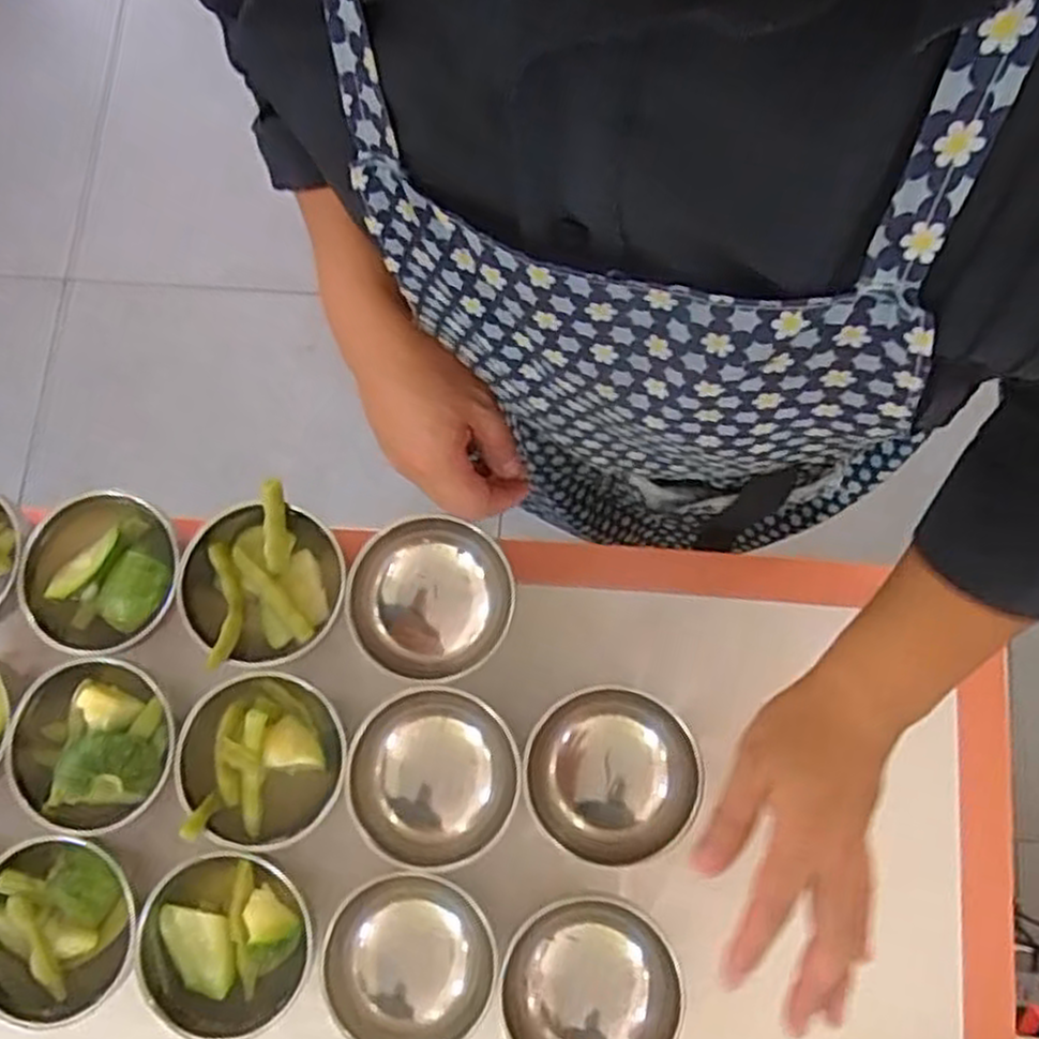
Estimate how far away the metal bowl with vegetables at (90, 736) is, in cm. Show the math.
Opposite edges: (91, 657), (91, 836)
Real size ≈ 12.0 cm
Apparent size = 836 - 657 = 179 px
Focal length ≈ 830 px
Distance from the camera = focal length × real size / apparent size = 830 × 12.0 / 179 = 55.6 cm
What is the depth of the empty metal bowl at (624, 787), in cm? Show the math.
Opposite edges: (525, 777), (703, 777)
Real size ≈ 11.6 cm
Apparent size = 703 - 525 = 178 px
Distance from the camera = focal length × real size / apparent size = 830 × 11.6 / 178 = 54.1 cm
